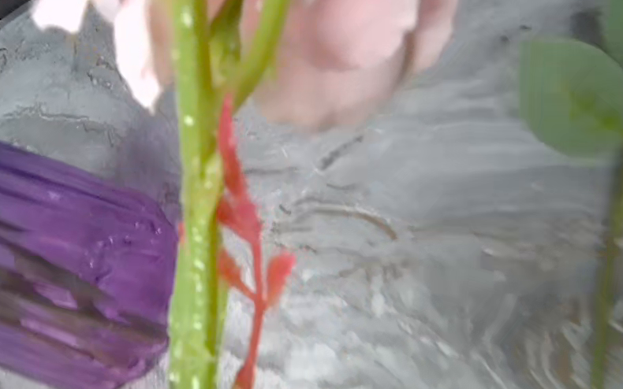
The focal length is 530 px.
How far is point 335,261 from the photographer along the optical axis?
0.819ft

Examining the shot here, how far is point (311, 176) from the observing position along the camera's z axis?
0.271 metres

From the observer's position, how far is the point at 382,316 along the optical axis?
9.11 inches

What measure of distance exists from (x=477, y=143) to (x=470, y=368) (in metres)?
0.088

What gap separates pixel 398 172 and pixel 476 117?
3.6 centimetres

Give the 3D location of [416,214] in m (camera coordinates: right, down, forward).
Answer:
(0.042, 0.010, 0.244)

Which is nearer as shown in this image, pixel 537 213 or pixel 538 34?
pixel 537 213

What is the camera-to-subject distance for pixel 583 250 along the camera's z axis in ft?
0.703

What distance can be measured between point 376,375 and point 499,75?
129mm

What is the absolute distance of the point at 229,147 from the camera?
0.077 metres

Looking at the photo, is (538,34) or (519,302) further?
(538,34)

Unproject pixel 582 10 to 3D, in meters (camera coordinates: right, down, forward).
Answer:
(0.103, -0.065, 0.252)

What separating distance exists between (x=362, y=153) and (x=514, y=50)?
0.071 meters

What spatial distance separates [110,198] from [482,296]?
0.161 m

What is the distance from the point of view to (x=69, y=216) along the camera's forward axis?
21.0 cm

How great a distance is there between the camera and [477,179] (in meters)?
0.240

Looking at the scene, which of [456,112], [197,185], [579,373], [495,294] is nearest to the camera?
[197,185]

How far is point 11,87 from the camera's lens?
0.429 metres

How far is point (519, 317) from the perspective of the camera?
212mm

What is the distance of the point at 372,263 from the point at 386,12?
0.167 meters

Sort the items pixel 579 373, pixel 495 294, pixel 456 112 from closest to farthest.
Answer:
pixel 579 373, pixel 495 294, pixel 456 112

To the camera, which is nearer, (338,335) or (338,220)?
(338,335)

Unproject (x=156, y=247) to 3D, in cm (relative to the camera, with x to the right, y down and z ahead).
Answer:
(-7.7, 2.4, 25.1)
